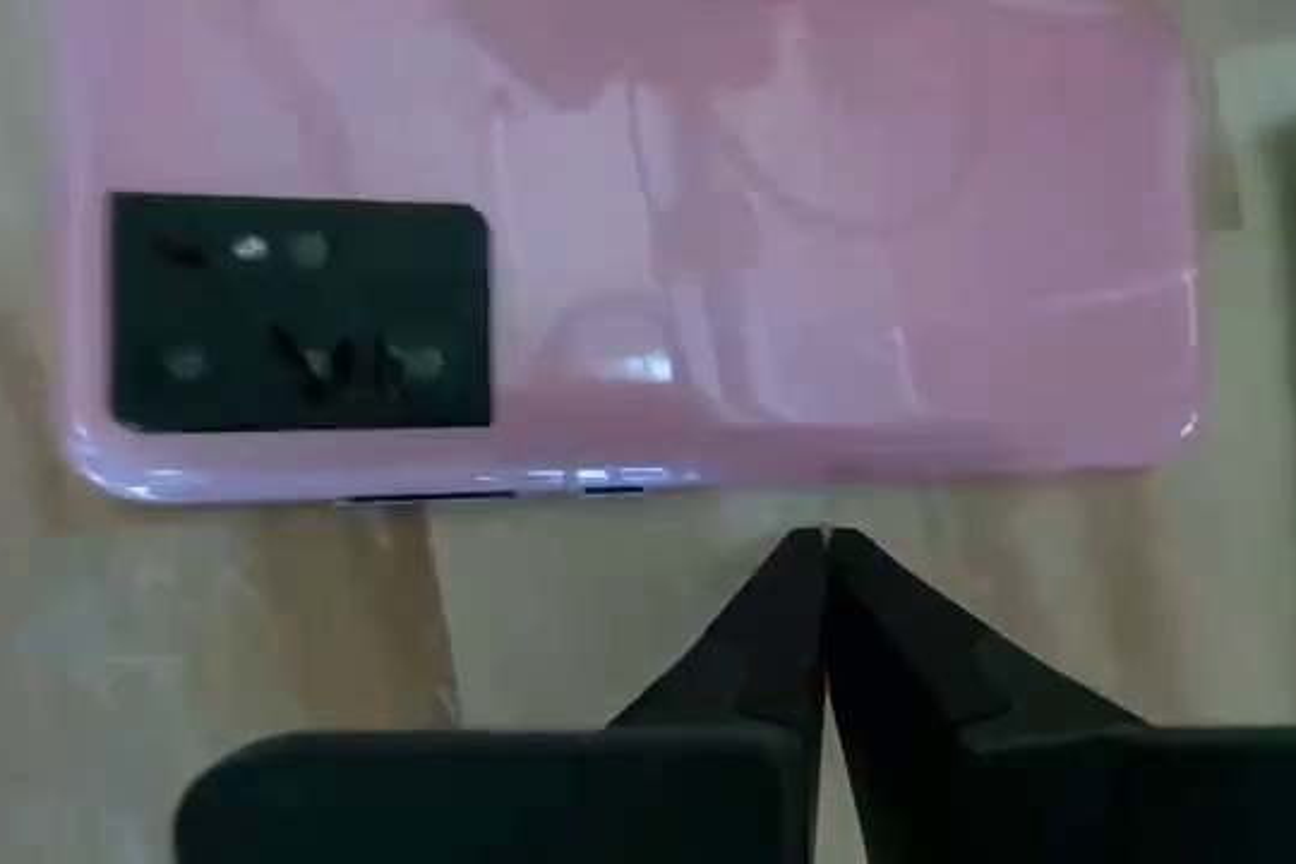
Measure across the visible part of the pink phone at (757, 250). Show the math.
Real size ≈ 14.9 cm
Endpoints: (58, 250), (1194, 250)
Size in the image = 1194 − 58 = 1136 px
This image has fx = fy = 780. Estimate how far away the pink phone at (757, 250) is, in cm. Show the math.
Distance = focal length × real size / size in the image = 780 × 14.9 / 1136 = 10.2 cm
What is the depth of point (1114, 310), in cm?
11.4
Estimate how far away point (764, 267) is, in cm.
10.3
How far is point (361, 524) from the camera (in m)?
0.10
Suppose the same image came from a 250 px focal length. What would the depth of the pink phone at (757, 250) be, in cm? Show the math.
Distance = focal length × real size / size in the image = 250 × 14.9 / 1136 = 3.3 cm
